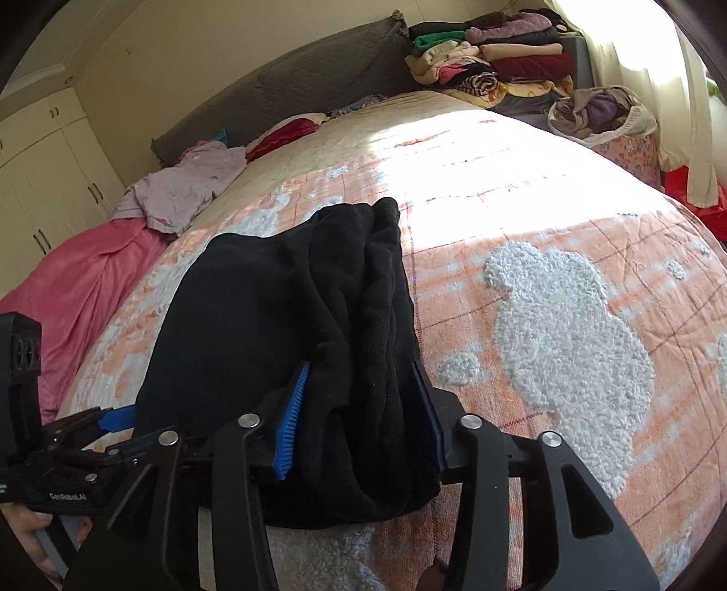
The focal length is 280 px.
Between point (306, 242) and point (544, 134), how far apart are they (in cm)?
44.1

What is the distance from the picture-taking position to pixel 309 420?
85mm

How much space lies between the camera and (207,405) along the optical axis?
118 mm

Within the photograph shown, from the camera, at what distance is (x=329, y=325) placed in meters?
0.118

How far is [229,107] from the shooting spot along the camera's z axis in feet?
4.933

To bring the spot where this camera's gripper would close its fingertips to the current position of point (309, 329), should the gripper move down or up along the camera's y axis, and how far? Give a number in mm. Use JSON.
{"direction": "up", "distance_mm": 23}

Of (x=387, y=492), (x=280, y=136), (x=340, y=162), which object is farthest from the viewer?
(x=280, y=136)

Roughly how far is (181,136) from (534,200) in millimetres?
2401

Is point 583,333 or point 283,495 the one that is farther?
point 583,333

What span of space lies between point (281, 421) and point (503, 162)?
361mm

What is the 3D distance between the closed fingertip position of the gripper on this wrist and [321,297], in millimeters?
42

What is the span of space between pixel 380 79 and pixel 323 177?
4.913 ft

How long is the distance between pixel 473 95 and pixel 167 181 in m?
1.407

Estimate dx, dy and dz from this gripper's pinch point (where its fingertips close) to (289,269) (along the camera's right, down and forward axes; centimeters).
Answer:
(-4.2, -5.3, 2.6)

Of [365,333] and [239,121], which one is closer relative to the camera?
[365,333]

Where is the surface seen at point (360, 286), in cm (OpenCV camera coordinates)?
(0.0, -0.6, 13.7)

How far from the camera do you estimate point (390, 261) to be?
0.506 ft

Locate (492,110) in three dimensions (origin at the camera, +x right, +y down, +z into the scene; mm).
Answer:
(639, -917, 1024)

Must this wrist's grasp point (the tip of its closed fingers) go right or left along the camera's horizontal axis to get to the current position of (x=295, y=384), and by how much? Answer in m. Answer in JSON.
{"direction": "left", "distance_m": 0.024}

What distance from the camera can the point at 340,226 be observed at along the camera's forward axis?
17.0 centimetres

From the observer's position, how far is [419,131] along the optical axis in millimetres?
526

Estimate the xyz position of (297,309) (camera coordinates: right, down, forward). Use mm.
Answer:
(-31, 6, 134)

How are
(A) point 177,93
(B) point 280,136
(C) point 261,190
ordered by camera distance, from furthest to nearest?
(A) point 177,93 → (B) point 280,136 → (C) point 261,190

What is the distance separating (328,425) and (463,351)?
0.276ft

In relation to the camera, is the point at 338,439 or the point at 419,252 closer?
the point at 338,439

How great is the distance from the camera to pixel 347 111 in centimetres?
138.1

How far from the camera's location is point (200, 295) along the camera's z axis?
17.9 cm
